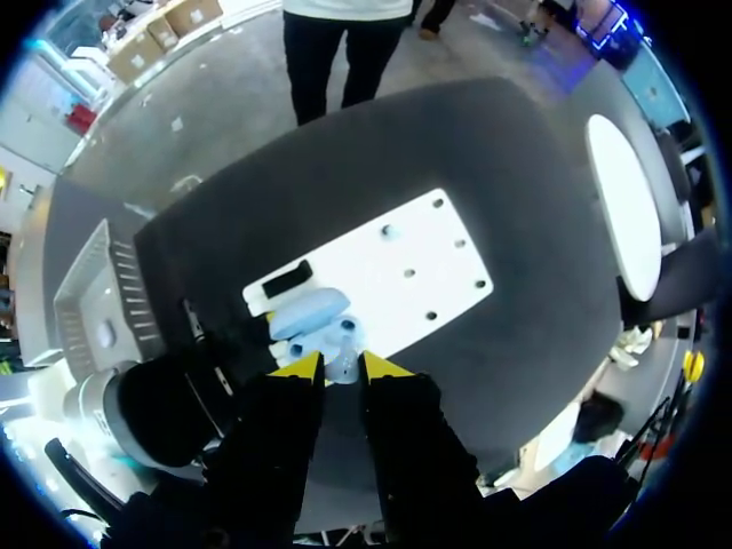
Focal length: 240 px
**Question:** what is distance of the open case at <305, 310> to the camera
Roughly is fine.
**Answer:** About 12 cm.

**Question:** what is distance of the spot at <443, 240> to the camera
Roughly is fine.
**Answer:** About 29 cm.

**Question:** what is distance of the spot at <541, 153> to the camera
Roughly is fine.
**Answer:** About 31 cm.

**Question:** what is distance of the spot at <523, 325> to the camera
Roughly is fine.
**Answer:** About 28 cm.

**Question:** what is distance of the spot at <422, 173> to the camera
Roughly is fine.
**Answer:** About 31 cm.

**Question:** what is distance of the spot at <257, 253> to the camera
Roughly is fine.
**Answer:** About 30 cm.

